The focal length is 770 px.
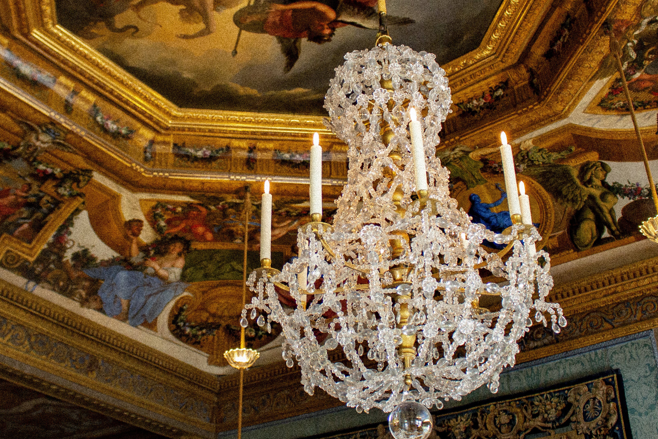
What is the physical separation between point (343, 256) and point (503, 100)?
3942mm

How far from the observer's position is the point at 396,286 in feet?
12.9

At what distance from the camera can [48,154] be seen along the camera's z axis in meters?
7.53

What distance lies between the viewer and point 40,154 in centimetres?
751

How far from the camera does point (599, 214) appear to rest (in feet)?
26.3

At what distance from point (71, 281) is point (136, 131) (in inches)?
79.3

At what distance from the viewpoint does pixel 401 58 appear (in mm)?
4523

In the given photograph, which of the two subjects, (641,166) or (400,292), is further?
(641,166)

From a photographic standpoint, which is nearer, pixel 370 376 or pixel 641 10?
pixel 370 376

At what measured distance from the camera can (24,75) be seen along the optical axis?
6851 mm

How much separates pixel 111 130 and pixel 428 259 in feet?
15.7

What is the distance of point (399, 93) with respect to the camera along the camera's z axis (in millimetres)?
4406

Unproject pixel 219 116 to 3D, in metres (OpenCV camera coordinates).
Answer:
(-1.12, -1.05, 7.82)

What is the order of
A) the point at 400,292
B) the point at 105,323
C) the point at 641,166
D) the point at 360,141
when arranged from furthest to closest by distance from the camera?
the point at 105,323 > the point at 641,166 > the point at 360,141 > the point at 400,292

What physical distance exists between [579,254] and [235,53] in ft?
13.7

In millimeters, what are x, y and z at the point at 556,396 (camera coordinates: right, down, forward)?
(2239, 1742, 7850)

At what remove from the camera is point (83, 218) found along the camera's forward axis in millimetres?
8253

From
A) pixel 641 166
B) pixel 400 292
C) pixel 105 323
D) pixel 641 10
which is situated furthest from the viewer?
pixel 105 323

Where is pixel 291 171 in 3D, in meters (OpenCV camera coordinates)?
(-0.40, -0.51, 8.21)

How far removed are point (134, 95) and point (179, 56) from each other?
699mm

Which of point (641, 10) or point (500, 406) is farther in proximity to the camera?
point (500, 406)

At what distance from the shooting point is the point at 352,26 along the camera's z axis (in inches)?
271

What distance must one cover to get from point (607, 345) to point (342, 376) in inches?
183
